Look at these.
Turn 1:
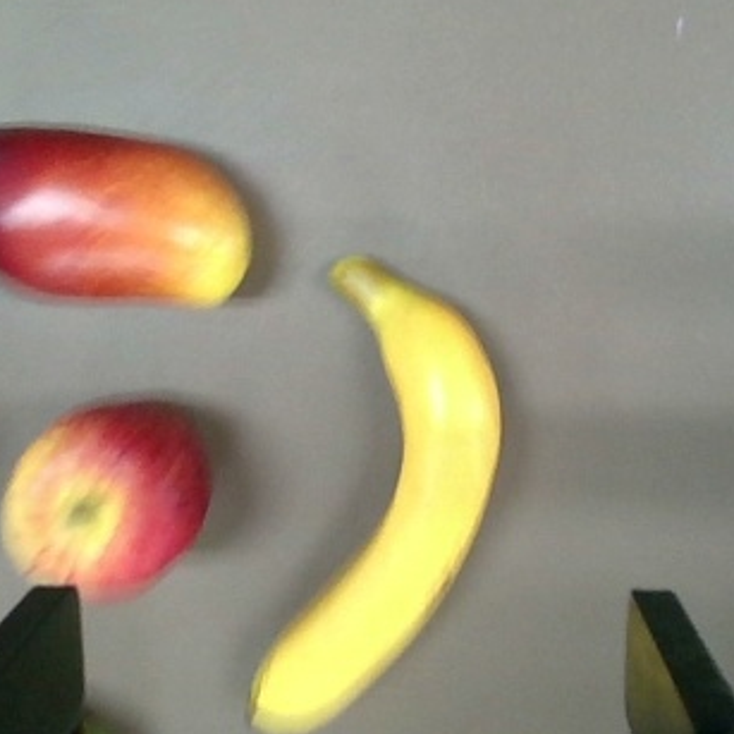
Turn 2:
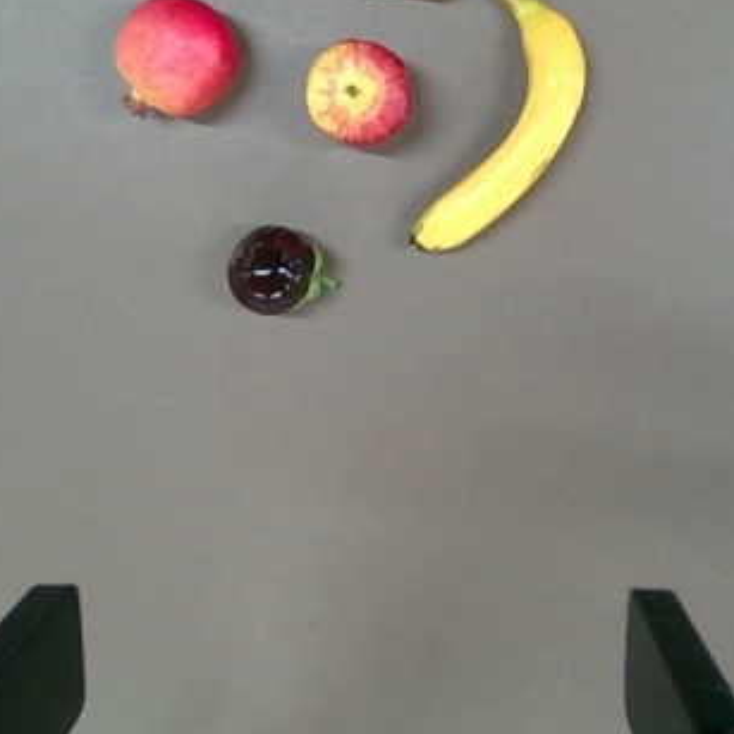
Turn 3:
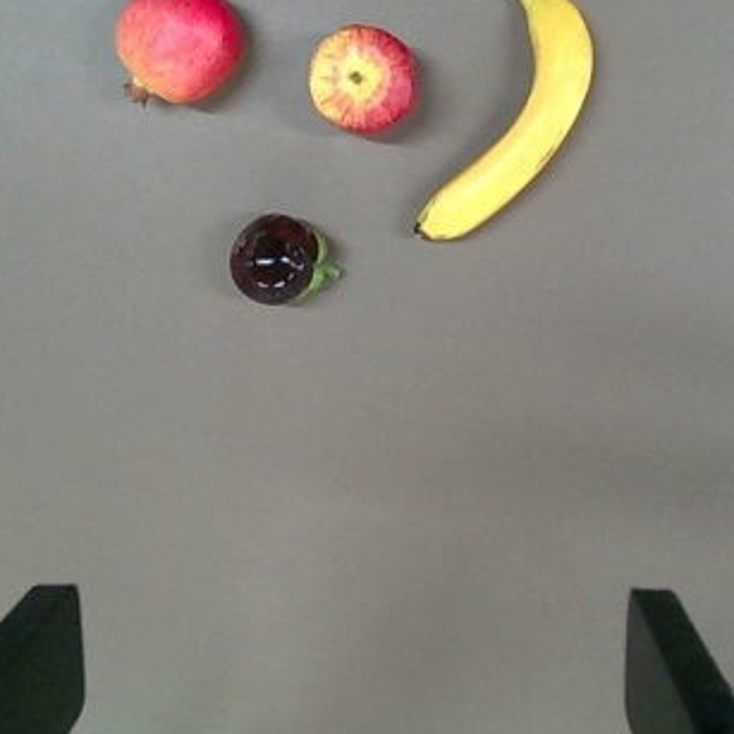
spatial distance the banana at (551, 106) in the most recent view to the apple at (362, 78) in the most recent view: 0.127 m
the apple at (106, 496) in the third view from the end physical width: 0.073 m
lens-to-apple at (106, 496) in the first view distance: 0.329 m
